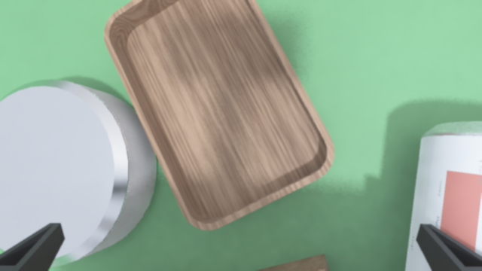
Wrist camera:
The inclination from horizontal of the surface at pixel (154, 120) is 90 degrees.
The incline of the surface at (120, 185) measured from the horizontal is 45 degrees.
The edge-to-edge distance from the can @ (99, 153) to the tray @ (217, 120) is 0.5 cm.
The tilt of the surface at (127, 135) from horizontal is 90 degrees.
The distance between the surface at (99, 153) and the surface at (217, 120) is 5.6 cm.
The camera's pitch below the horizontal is 77 degrees.
